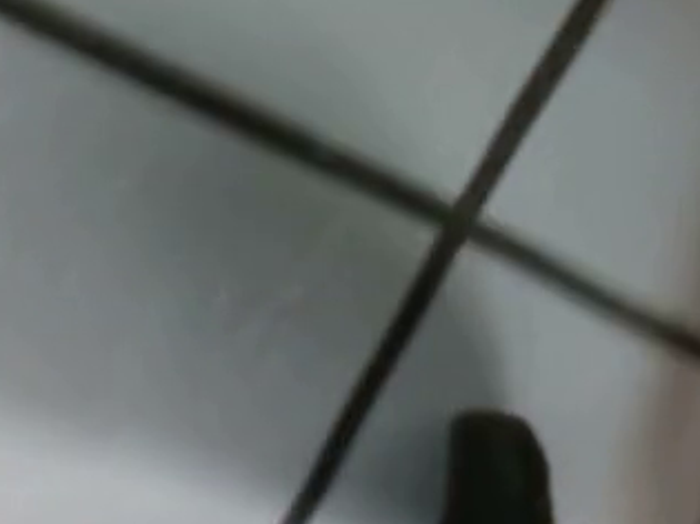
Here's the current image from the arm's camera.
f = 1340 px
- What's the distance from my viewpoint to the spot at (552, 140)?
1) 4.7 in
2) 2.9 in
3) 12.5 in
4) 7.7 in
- 1
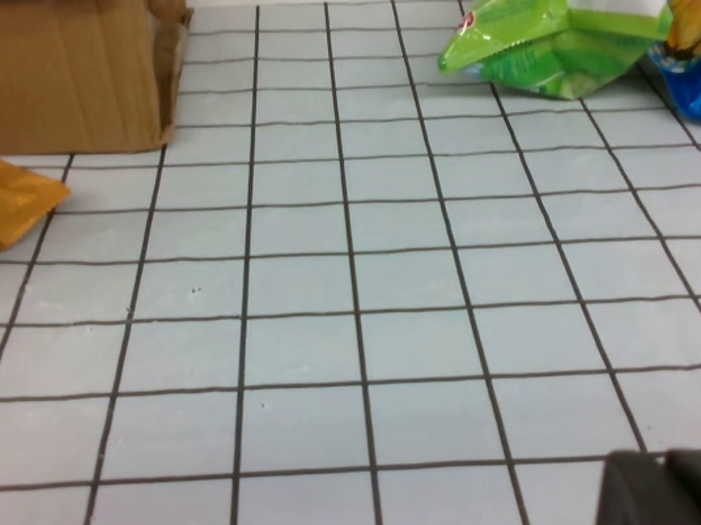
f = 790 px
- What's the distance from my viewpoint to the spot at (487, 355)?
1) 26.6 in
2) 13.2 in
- 2
